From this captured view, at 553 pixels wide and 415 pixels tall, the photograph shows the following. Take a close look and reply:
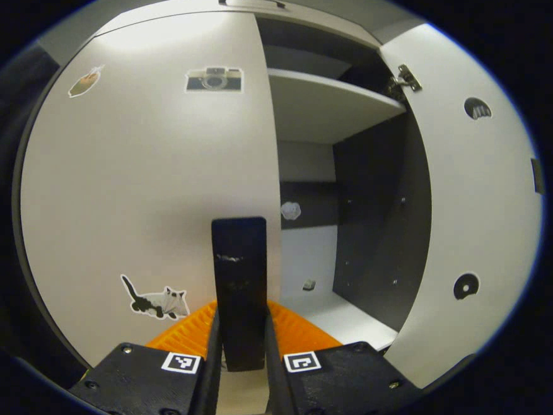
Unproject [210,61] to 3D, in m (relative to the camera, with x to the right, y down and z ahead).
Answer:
(-0.049, -0.147, 0.125)

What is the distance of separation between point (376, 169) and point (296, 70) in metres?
0.298

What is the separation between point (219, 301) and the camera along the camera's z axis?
101mm

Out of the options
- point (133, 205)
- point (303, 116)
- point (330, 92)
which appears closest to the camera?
point (133, 205)

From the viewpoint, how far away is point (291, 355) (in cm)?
6.4

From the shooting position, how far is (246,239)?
0.330 ft

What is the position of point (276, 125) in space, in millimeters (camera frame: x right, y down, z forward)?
(5, -173, 348)

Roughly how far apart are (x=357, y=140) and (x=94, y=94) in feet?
1.457

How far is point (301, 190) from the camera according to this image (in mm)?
473

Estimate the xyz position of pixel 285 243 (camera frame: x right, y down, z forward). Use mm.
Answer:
(22, 95, 471)

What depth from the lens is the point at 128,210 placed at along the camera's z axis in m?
0.111

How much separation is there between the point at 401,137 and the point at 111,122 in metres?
0.374

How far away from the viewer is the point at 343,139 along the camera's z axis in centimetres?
43.6

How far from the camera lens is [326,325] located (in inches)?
13.45

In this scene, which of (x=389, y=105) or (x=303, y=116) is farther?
(x=303, y=116)

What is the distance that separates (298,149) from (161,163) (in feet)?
1.301

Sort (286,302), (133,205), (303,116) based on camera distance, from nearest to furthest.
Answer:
1. (133,205)
2. (303,116)
3. (286,302)

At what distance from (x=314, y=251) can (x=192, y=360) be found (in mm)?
458

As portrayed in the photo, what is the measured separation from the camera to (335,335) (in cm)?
29.8

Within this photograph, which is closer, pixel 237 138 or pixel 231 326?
pixel 231 326

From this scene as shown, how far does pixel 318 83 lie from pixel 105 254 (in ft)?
0.974

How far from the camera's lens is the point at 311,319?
369mm
